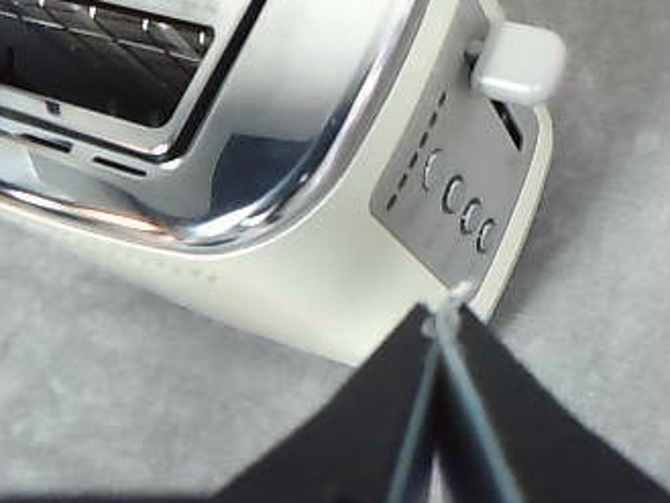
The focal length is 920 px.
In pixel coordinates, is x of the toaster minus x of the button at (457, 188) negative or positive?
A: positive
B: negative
B
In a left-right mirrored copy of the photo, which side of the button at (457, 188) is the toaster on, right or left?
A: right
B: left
A
